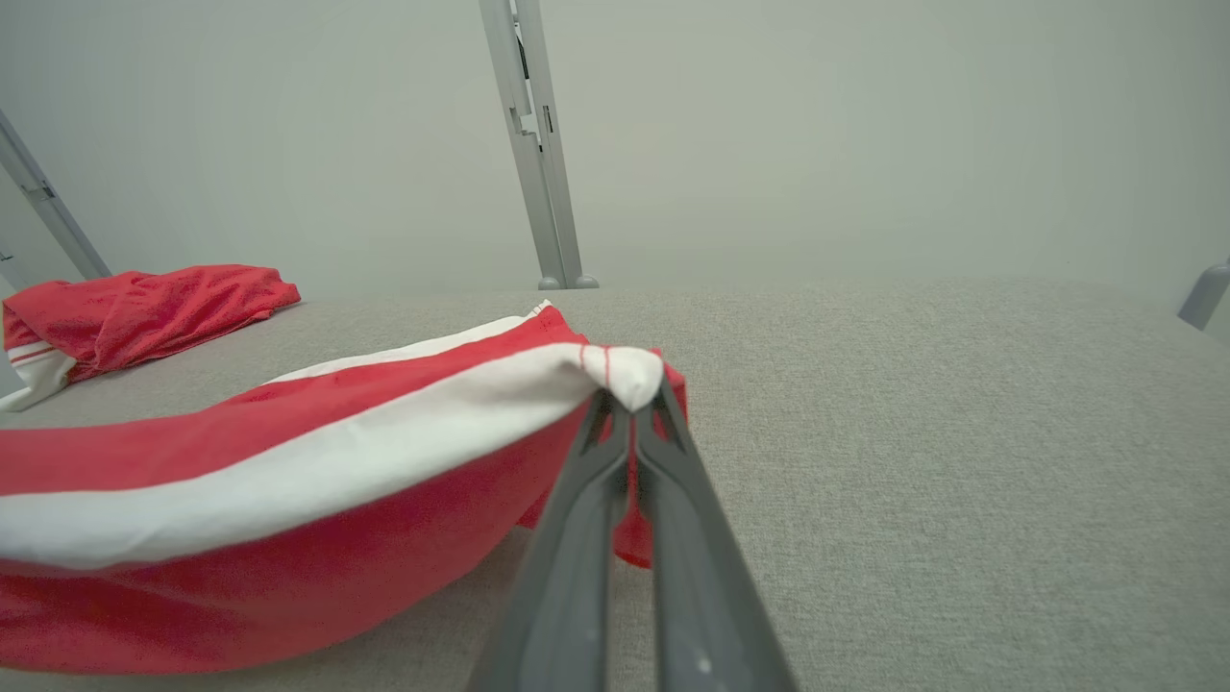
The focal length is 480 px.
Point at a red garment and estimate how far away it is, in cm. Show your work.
Location: (143, 307)
Edge pixels: (146, 272), (157, 357)
Size in the image = √((157 - 146)² + (357 - 272)²) = 86 px
True size ≈ 8.7 cm
Distance from the camera = focal length × true size / size in the image = 480 × 8.7 / 86 = 48.6 cm
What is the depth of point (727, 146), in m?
0.656
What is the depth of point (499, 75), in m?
0.654
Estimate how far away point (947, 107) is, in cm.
58.6
